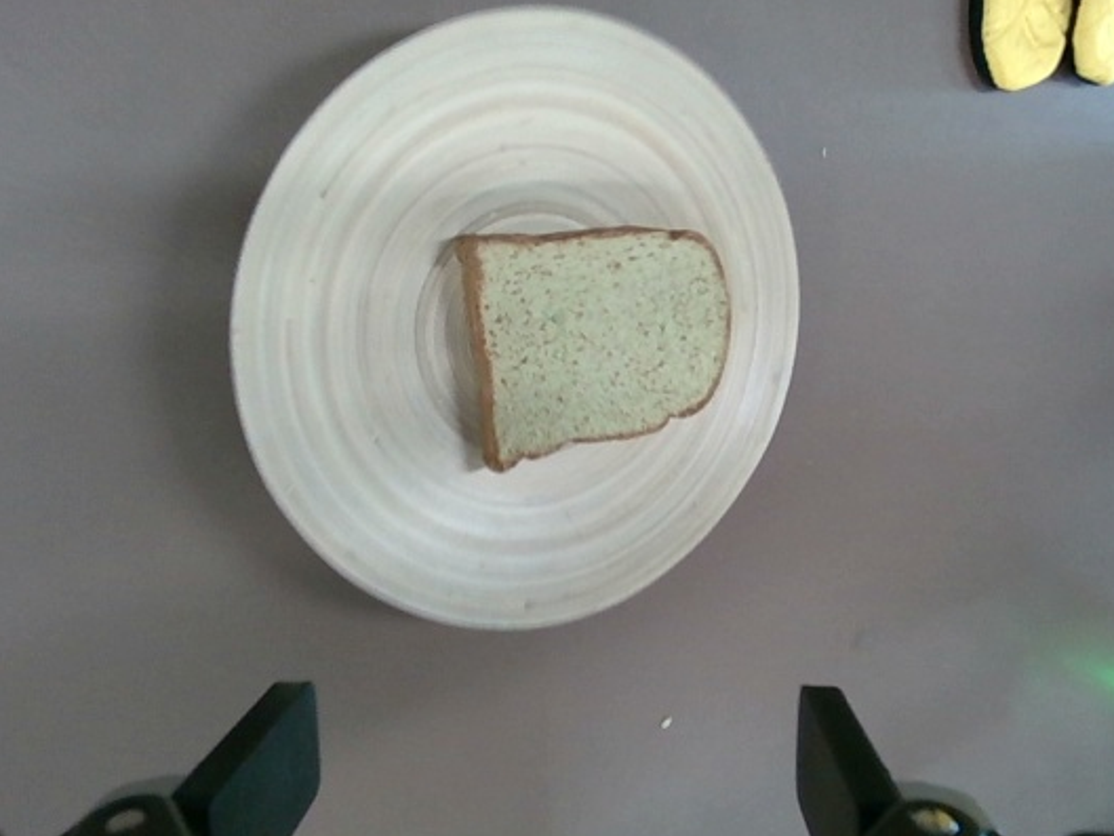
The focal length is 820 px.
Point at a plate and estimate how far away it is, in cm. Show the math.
Location: (533, 121)
Opposite edges: (514, 9), (514, 626)
Size in pixels = 626 - 9 = 617 px
Physical size ≈ 29.9 cm
Distance from the camera = focal length · physical size / size in pixels = 820 · 29.9 / 617 = 39.7 cm
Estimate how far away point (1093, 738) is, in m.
0.948
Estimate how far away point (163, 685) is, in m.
0.378
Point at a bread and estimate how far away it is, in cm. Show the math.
Location: (599, 327)
Opposite edges: (586, 232), (614, 439)
Size in pixels = √((614 - 586)² + (439 - 232)²) = 209 px
Physical size ≈ 10.8 cm
Distance from the camera = focal length · physical size / size in pixels = 820 · 10.8 / 209 = 42.4 cm
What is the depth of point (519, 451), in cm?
41.1
